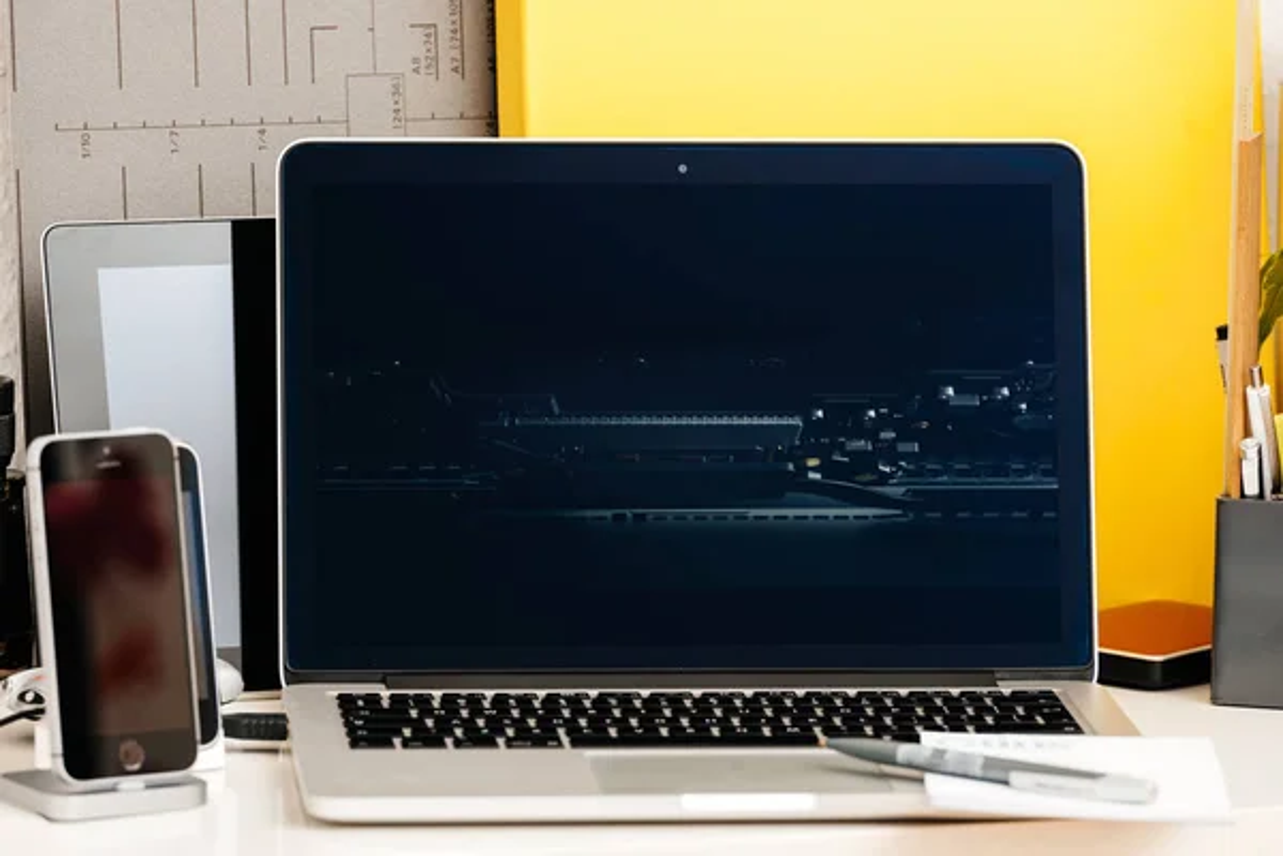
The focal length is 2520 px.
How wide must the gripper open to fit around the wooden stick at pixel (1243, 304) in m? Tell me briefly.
The wooden stick at pixel (1243, 304) is roughly 0.012 metres across.
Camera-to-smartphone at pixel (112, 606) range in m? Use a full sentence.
The distance between the lens and the smartphone at pixel (112, 606) is 0.895 metres.
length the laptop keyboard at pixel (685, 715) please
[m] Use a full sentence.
At full length, the laptop keyboard at pixel (685, 715) measures close to 0.272 metres.
